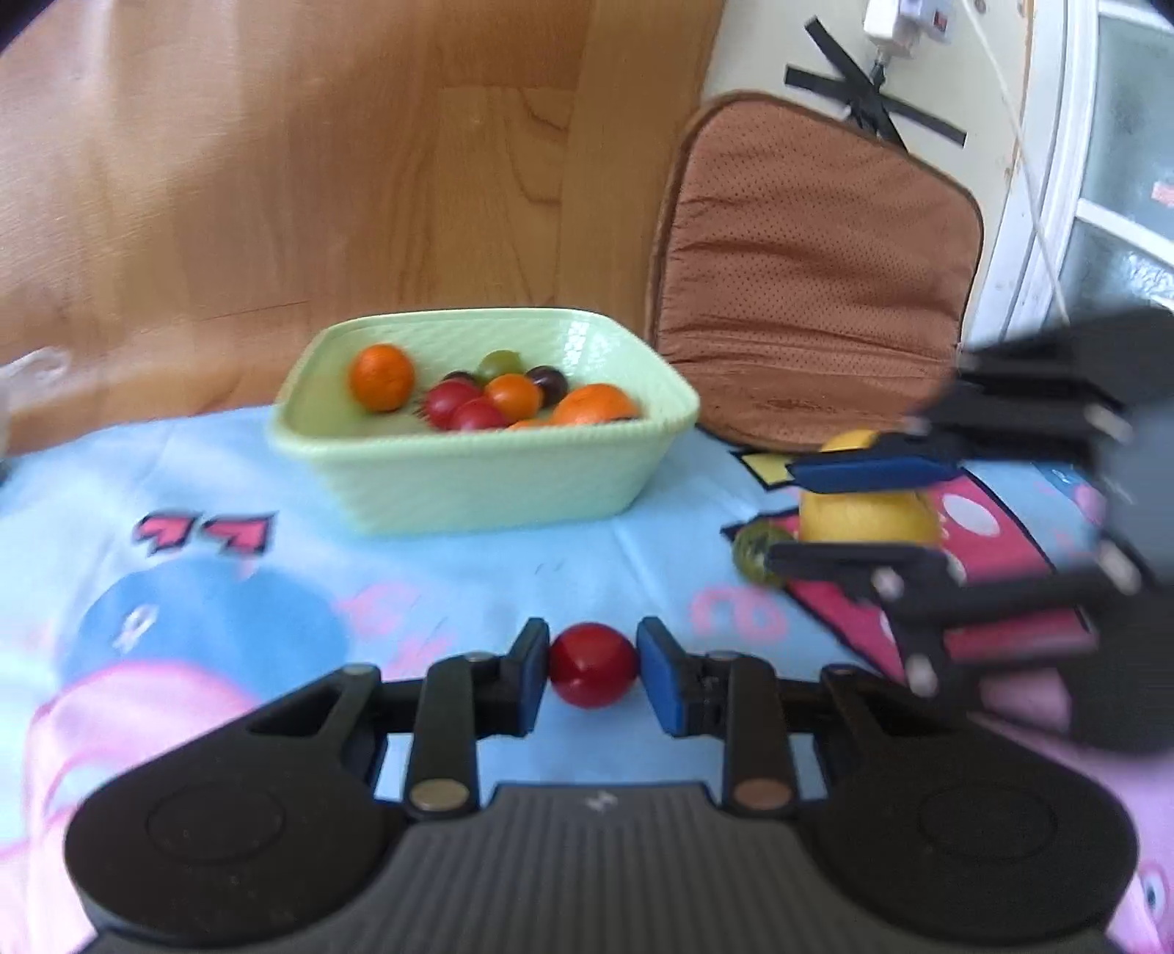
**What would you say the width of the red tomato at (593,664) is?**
2.4 cm

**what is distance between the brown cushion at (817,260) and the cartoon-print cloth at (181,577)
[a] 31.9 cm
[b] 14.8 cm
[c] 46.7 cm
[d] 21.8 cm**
c

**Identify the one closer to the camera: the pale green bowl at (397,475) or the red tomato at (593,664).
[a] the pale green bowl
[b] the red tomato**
b

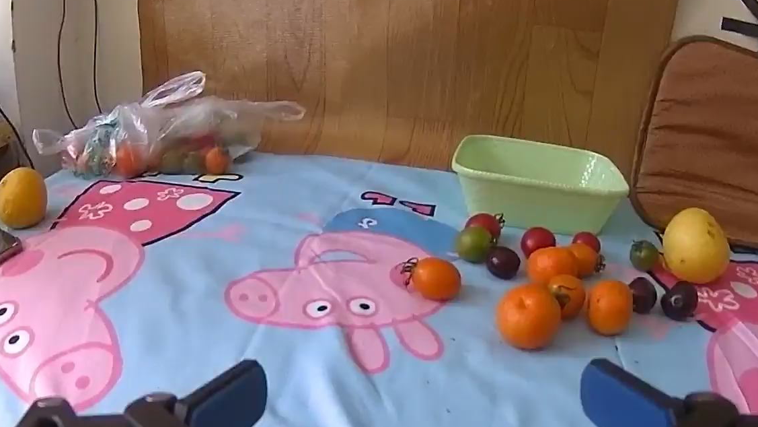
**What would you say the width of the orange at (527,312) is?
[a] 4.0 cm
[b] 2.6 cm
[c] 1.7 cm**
a

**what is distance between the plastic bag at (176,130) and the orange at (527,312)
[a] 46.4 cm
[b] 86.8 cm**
a

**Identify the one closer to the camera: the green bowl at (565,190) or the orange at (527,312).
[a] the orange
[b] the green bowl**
a

